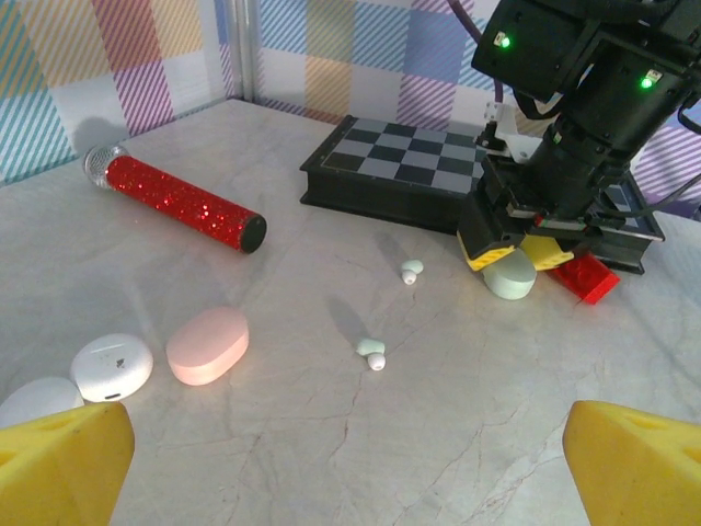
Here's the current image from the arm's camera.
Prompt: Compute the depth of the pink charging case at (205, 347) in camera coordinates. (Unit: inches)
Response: Its depth is about 11.1 in.

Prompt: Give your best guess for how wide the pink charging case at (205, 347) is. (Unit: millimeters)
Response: 57 mm wide.

